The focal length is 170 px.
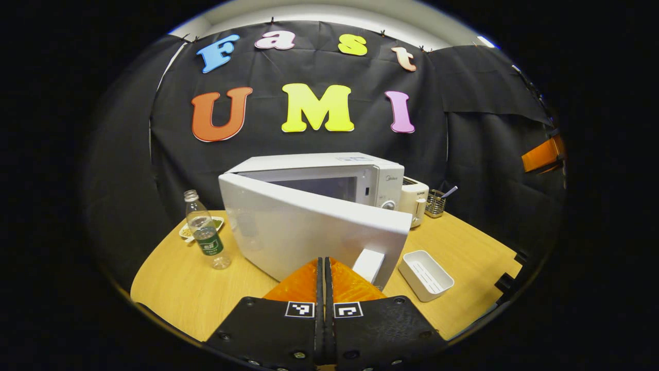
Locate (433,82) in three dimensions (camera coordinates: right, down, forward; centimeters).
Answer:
(71.4, -80.7, 71.2)

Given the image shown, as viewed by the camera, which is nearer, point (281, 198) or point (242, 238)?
point (281, 198)

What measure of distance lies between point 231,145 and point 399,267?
0.769 meters

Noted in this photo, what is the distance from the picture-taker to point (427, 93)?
2.444 feet

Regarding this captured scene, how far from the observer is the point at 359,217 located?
13.4 cm

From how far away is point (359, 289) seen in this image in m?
0.087

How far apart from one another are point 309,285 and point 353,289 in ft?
0.098

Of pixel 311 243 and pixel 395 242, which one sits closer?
pixel 395 242

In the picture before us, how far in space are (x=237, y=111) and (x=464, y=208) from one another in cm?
149.3

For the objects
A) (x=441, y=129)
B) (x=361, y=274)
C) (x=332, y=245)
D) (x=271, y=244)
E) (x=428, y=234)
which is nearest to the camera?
(x=361, y=274)

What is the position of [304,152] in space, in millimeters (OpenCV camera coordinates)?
(-104, -181, 724)

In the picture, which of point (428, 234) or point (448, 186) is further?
point (448, 186)

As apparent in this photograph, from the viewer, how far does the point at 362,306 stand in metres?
0.063

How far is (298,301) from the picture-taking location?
0.074m

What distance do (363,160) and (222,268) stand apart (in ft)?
1.498

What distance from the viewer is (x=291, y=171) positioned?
31.0 cm

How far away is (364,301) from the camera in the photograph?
66mm

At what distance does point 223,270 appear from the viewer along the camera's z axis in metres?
0.281

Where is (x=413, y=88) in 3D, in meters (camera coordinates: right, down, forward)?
(0.531, -0.701, 0.739)

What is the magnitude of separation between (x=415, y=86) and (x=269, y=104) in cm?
87.6

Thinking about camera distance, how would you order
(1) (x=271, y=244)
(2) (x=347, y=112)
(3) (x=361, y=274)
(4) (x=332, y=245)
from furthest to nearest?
(2) (x=347, y=112) > (1) (x=271, y=244) > (4) (x=332, y=245) > (3) (x=361, y=274)

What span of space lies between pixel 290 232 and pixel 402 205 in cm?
37.5

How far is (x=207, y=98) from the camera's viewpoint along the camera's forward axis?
0.497 metres
